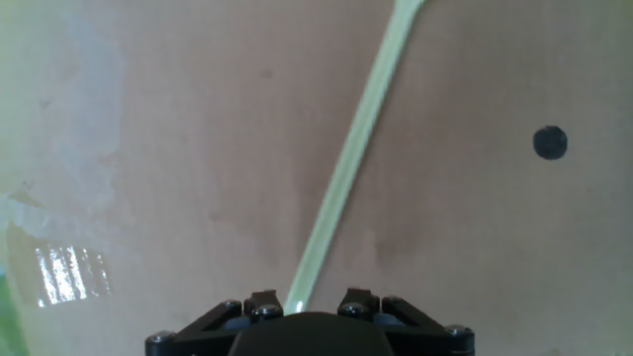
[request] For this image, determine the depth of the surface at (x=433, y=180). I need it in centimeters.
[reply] Around 27.9 cm.
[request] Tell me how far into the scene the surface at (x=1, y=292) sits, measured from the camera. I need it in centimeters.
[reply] Close to 28.4 cm.
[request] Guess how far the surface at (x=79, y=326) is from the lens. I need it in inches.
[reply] I'd say 11.3 in.
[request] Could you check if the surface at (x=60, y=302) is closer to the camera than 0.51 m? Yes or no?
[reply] yes
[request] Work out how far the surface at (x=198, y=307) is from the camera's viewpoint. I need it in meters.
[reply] The depth is 0.287 m.
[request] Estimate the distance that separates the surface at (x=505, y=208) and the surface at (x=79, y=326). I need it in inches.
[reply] approx 11.1 in
